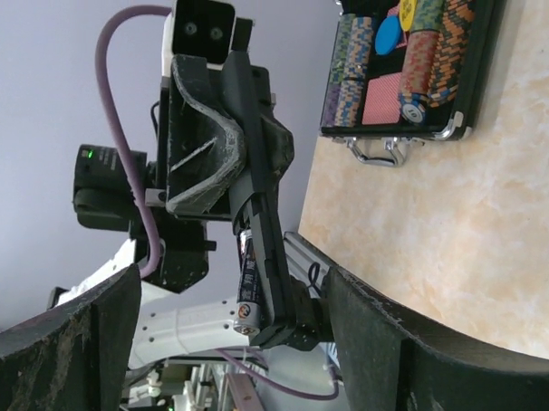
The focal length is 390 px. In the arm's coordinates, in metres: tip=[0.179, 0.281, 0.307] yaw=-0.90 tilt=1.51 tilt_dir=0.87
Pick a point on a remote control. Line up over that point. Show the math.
Remote control: at (259, 217)
Where the gripper would land: (251, 275)
Offset right in the image ≈ 0.006 m
Offset up in the image ≈ 0.022 m
Image right, in the arm's axes = (cos(yaw), sin(yaw)) = (cos(-0.90), sin(-0.90)) = (0.622, -0.783)
Image up, in the arm's axes = (-sin(yaw), cos(yaw)) = (0.783, 0.622)
Move = offset right * image right + offset up * image up = 0.006 * (0.622, -0.783) + 0.022 * (0.783, 0.622) = (0.021, 0.009) m
New position = tip + move = (0.179, 0.281) + (0.021, 0.009) = (0.200, 0.290) m
Distance to move = sqrt(0.021^2 + 0.009^2) = 0.023 m
Lined up to begin with (within 0.02 m)? 0.023 >= 0.02, so no
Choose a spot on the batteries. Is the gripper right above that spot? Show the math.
Batteries: at (246, 289)
Where the gripper would land: (251, 275)
Offset right in the image ≈ -0.002 m
Offset up in the image ≈ -0.005 m
Image right, in the arm's axes = (cos(yaw), sin(yaw)) = (cos(-0.90), sin(-0.90)) = (0.622, -0.783)
Image up, in the arm's axes = (-sin(yaw), cos(yaw)) = (0.783, 0.622)
Move = offset right * image right + offset up * image up = -0.002 * (0.622, -0.783) + (-0.005) * (0.783, 0.622) = (-0.005, -0.002) m
New position = tip + move = (0.179, 0.281) + (-0.005, -0.002) = (0.174, 0.279) m
Distance to move = sqrt((-0.005)^2 + (-0.002)^2) = 0.005 m
Lined up (within 0.02 m)? 0.005 < 0.02, so yes
